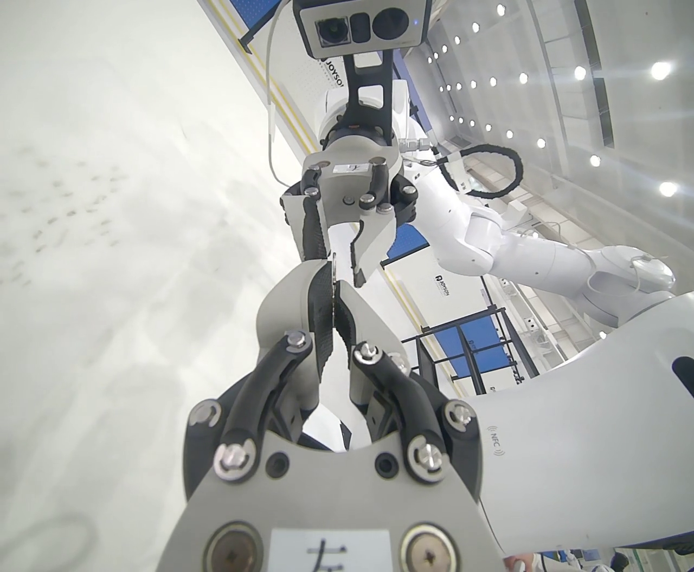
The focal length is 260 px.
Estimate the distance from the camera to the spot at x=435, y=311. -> 4.09 m or so.
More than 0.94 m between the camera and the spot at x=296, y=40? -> yes
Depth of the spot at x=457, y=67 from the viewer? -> Maybe 6.28 m.
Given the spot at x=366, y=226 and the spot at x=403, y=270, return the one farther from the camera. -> My answer is the spot at x=403, y=270.
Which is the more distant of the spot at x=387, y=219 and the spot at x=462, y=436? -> The spot at x=387, y=219 is the farther one.
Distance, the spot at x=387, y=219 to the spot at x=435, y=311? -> That's roughly 4.24 m.
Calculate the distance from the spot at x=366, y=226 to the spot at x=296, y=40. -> 3.12 m or so.
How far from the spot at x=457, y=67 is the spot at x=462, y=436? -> Looks like 8.93 m.
